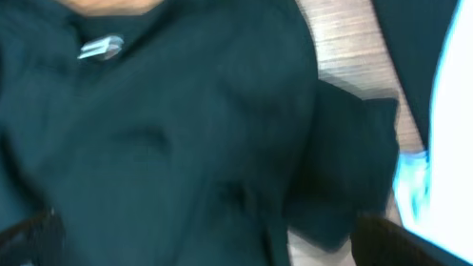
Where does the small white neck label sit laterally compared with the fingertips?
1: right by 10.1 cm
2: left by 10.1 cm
2
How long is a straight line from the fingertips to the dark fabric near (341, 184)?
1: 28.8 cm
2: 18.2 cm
2
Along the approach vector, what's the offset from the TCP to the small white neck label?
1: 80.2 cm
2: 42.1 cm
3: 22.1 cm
3
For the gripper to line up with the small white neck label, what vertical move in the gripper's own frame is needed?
Up by 0.5 cm
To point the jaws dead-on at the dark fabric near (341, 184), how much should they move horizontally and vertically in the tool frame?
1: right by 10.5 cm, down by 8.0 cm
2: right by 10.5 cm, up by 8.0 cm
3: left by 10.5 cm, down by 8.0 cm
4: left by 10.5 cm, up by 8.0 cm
1
